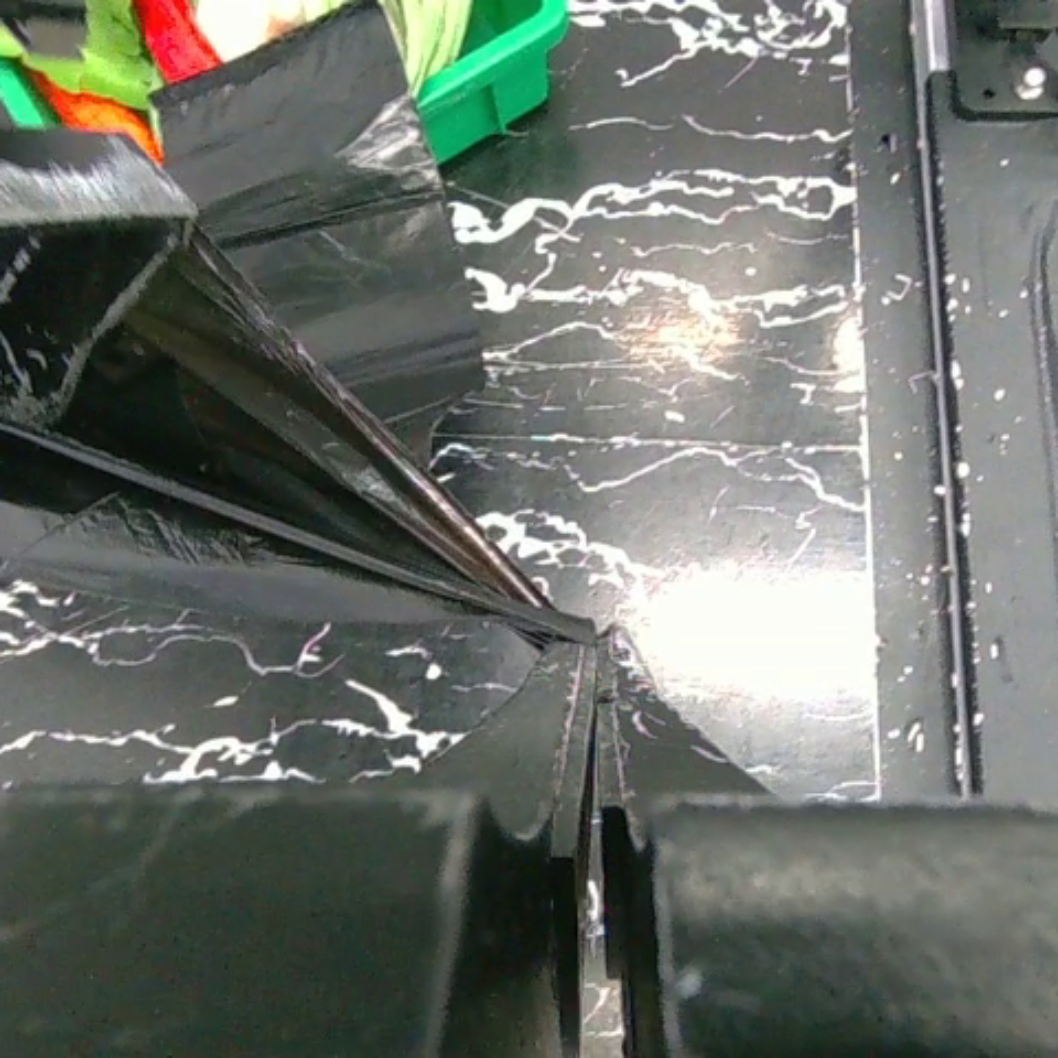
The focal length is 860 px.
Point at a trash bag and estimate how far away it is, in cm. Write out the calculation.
Location: (298, 148)
Endpoints: (257, 51), (427, 427)
Size in pixels = √((427 − 257)² + (427 − 51)²) = 413 px
Actual size ≈ 18.1 cm
Distance = focal length × actual size / size in pixels = 860 × 18.1 / 413 = 37.7 cm
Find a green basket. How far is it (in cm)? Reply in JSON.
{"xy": [499, 82], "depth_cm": 41.6}
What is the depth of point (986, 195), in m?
0.434
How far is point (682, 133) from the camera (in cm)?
45.3
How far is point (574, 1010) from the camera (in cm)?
7.5
